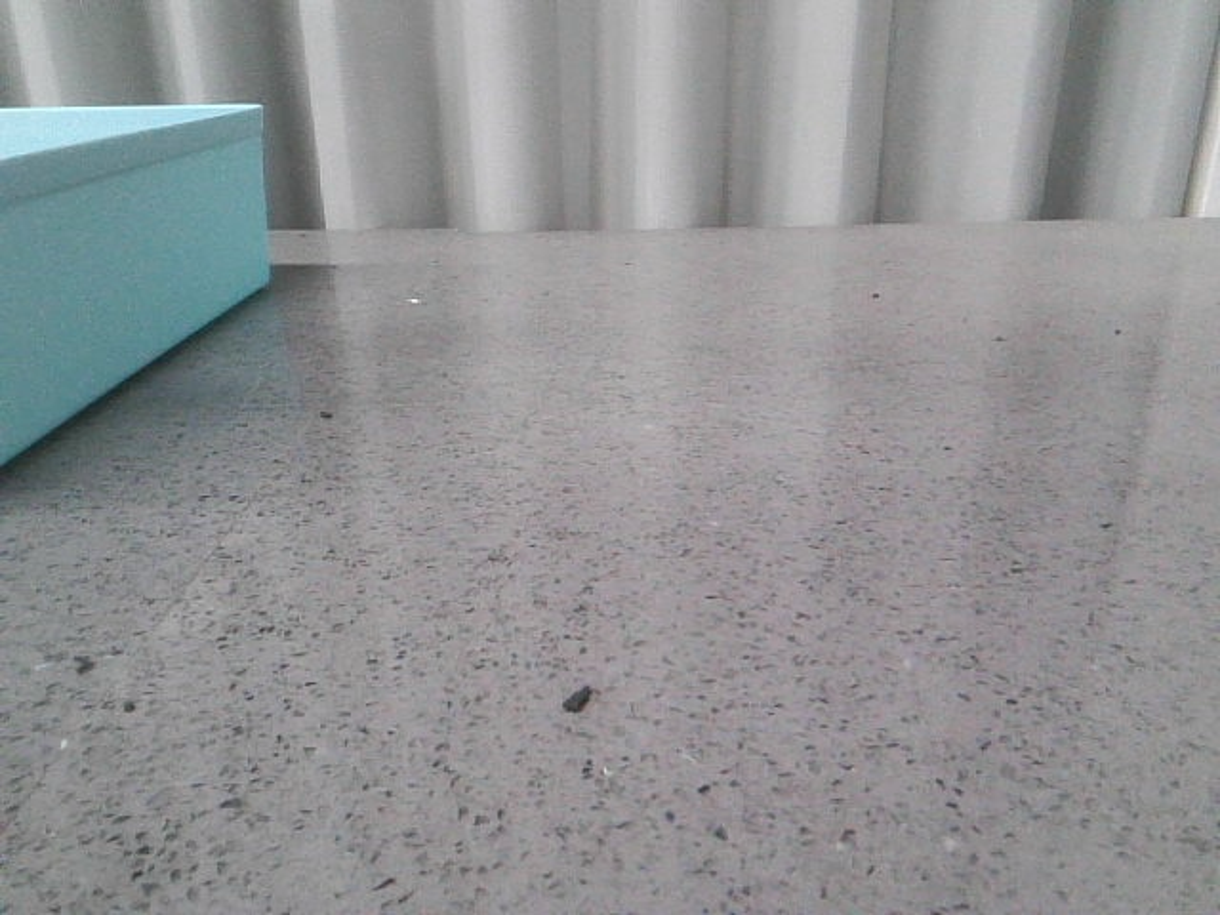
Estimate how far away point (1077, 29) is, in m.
0.750
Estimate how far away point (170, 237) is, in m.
0.442
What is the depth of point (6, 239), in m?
0.323
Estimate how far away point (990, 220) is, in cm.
70.4
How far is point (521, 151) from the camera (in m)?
0.705
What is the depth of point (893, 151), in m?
0.776
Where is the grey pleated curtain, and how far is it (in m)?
(378, 113), 0.717 m
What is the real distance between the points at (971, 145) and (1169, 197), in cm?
16.0
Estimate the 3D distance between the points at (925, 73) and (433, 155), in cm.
40.1
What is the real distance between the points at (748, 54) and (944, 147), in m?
0.172
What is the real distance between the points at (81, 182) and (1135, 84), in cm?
70.3
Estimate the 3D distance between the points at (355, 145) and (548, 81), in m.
0.155
